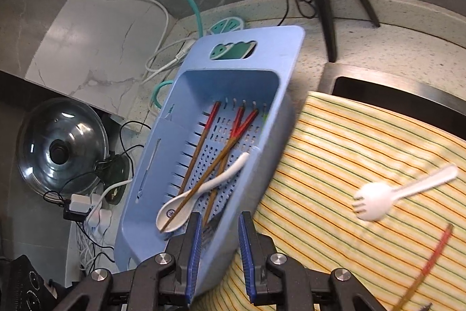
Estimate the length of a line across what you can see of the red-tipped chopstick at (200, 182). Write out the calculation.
Physical span ≈ 21.5 cm
Edge pixels: (164, 230), (257, 109)
Span in the image = √((257 − 164)² + (230 − 109)²) = 153 px
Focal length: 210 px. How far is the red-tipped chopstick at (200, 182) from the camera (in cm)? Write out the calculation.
Distance from the camera = focal length × physical span / span in the image = 210 × 21.5 / 153 = 29.5 cm
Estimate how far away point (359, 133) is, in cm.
16.1
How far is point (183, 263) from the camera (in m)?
0.08
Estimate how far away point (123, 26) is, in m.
0.37
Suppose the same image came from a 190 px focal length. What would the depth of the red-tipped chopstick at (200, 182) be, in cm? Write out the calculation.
Distance from the camera = focal length × physical span / span in the image = 190 × 21.5 / 153 = 26.7 cm
